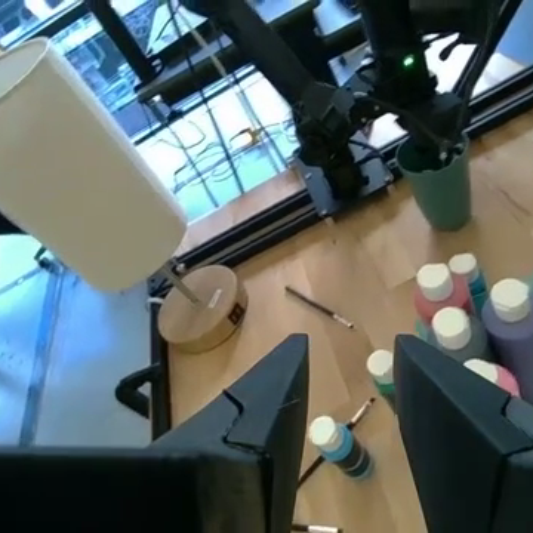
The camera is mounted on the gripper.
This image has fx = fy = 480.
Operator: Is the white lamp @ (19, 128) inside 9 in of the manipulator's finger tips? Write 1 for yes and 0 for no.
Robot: 0
